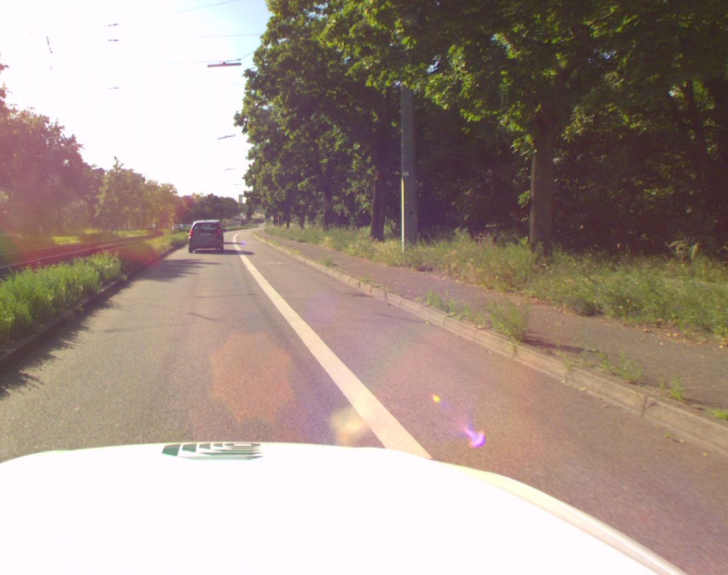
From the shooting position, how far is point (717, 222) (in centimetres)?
1582

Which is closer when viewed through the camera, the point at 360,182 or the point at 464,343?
the point at 464,343

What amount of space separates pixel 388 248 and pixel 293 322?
11.5 m

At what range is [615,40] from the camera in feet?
26.1

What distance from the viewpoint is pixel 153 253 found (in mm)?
22793

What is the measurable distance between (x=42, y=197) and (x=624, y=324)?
52.6m

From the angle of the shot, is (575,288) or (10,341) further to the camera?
(575,288)

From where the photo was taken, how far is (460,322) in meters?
9.01

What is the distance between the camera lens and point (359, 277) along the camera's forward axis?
14580mm

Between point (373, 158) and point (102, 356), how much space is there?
18.6m

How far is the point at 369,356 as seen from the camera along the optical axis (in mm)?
7000

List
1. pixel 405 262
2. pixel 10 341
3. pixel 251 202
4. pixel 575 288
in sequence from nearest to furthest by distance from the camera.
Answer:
pixel 10 341 < pixel 575 288 < pixel 405 262 < pixel 251 202

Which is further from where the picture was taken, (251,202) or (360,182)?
(251,202)

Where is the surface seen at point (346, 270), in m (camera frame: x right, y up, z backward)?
(-0.56, 0.44, -16.39)

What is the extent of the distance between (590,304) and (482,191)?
1689 centimetres

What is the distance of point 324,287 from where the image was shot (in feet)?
45.0

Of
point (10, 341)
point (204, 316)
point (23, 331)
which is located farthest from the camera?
point (204, 316)

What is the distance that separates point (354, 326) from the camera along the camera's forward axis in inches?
347

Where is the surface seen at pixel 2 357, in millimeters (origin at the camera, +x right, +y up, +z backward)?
(-3641, -755, -5557)

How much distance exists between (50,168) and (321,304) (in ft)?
154

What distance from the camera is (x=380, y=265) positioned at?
1791cm

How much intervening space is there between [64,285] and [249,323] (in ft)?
9.90

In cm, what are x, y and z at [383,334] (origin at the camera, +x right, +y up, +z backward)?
(17, -59, -835)
